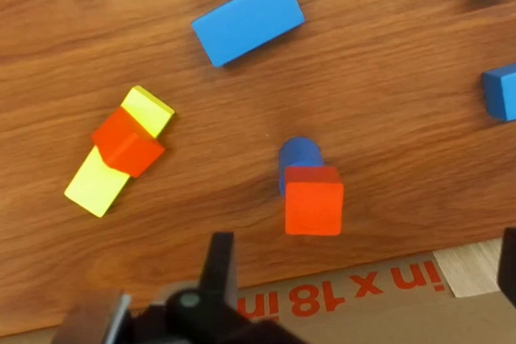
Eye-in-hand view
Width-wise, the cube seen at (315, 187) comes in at 0.03 m.
